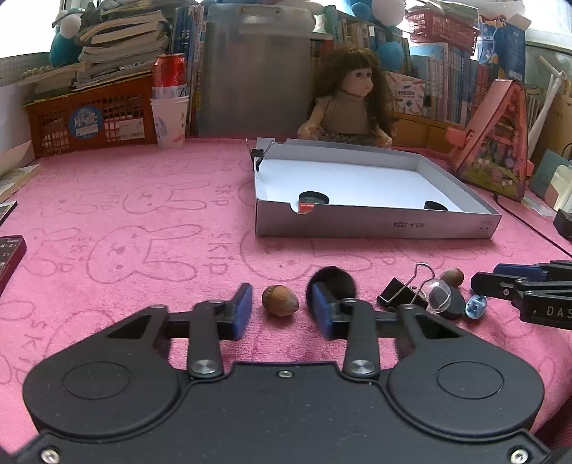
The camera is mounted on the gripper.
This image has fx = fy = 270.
<question>quick check: the hazelnut or the grey tray closer to cam?</question>
<answer>The hazelnut.</answer>
<question>Looking at the hazelnut, how wide is it?</question>
<answer>2.3 cm.</answer>
<question>How distant is the grey tray at (x=375, y=225) from the hazelnut at (x=280, y=300)?</question>
<answer>12.8 cm.</answer>
